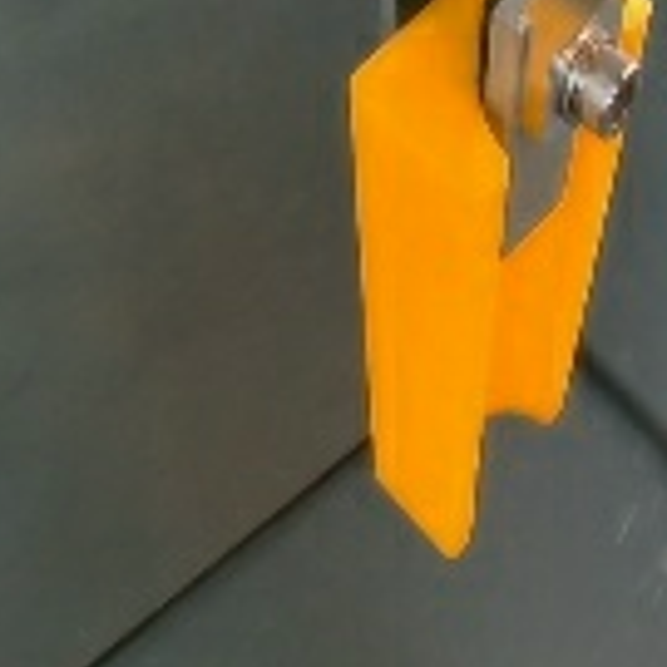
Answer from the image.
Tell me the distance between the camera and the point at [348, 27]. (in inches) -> 14.8 inches
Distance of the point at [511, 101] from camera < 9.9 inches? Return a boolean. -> true
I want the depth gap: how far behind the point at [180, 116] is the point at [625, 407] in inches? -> 2.7 inches
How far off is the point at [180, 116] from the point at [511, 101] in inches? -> 9.6 inches
